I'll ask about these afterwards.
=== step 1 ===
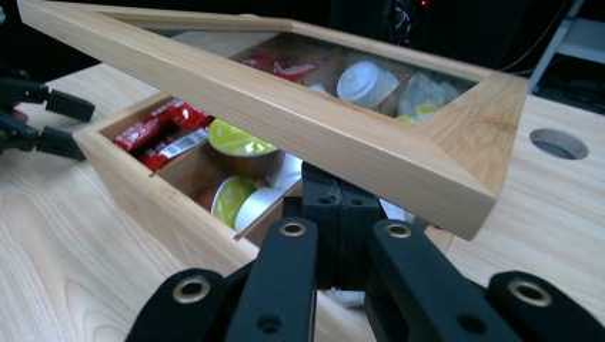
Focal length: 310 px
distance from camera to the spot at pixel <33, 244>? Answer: Roughly 23.2 centimeters from the viewpoint.
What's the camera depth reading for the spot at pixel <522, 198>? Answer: 25.5 centimeters.
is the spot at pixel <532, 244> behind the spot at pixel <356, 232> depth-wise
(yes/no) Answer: Yes.
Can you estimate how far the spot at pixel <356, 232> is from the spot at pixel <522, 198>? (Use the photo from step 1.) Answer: 24.4 centimeters or so.
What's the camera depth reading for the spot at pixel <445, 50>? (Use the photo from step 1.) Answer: It's 167.4 centimeters away.
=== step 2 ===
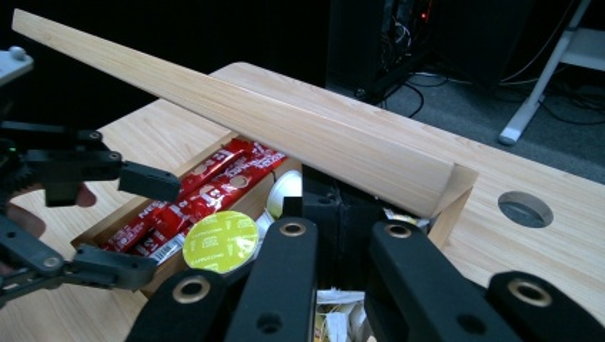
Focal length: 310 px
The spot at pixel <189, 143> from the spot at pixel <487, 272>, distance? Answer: 39.1 centimeters or so.
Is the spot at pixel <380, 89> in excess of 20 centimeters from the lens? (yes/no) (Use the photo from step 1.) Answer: Yes.
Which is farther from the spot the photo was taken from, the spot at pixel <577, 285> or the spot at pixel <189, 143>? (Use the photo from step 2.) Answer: The spot at pixel <189, 143> lies farther out.
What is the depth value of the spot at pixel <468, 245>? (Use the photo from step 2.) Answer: Maybe 29.5 centimeters.
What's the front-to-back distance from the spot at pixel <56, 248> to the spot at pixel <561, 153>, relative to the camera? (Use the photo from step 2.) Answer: Something like 94.5 centimeters.
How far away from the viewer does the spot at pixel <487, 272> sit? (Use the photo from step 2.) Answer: It's 27.4 centimeters away.
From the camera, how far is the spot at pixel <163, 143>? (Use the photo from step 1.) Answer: Estimated at 23.1 centimeters.
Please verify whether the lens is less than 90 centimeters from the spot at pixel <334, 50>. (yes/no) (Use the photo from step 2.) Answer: No.
